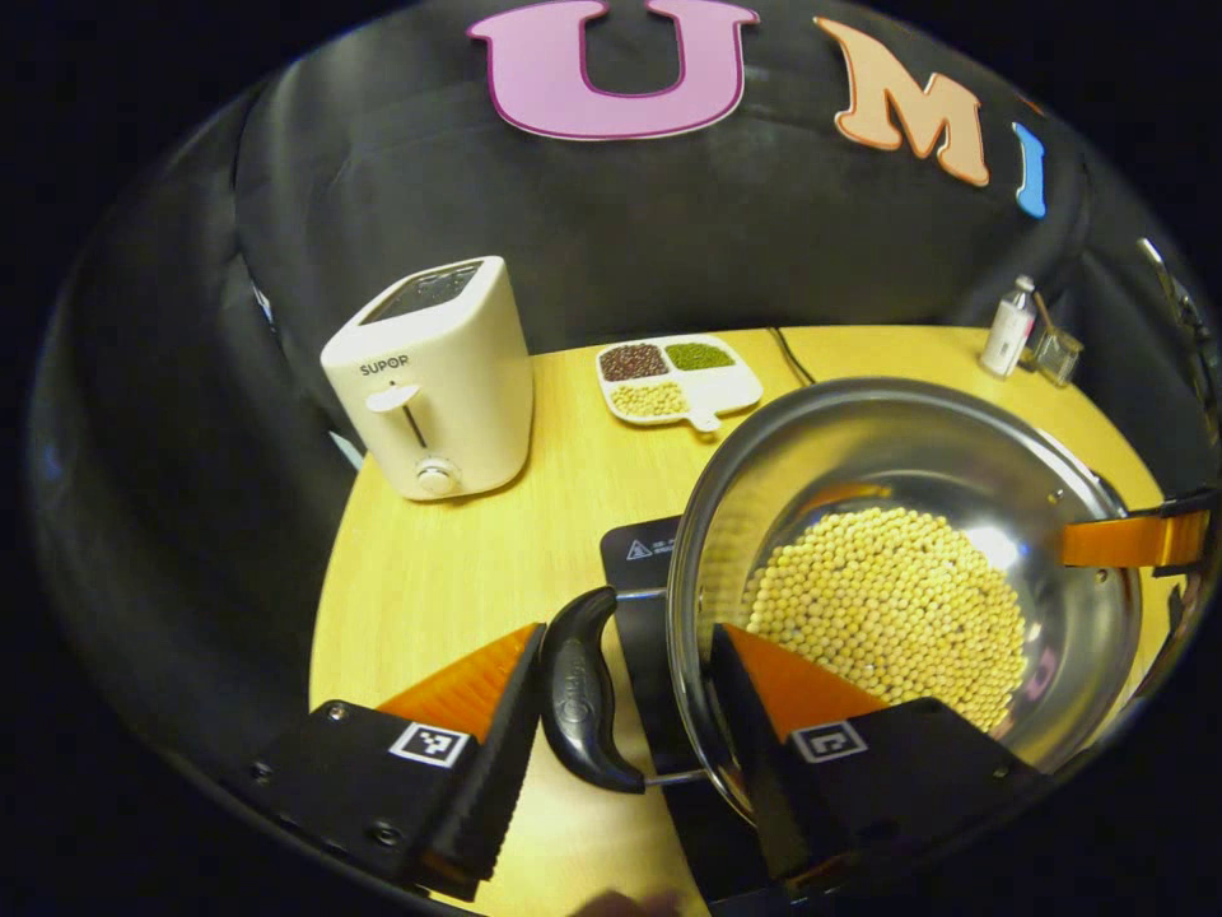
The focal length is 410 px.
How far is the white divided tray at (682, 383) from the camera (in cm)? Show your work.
Physical size ~ 15.7 cm
Opposite edges: (601, 384), (760, 384)
Size in pixels = 760 - 601 = 159 px
Distance = focal length * physical size / size in pixels = 410 * 15.7 / 159 = 40.5 cm
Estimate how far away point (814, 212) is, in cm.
34.8
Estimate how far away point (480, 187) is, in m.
0.303
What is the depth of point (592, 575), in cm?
25.1
